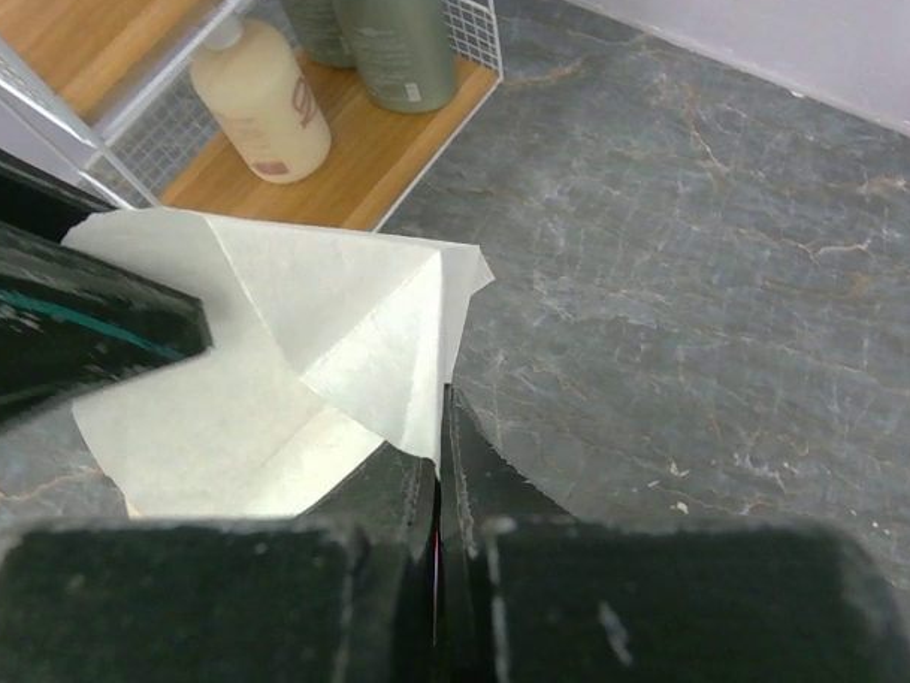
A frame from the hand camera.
Question: Tell me the sideways distance I'd have to cover to line up with the paper at x=232, y=435. [inches] A rough figure will do.
Answer: left by 2

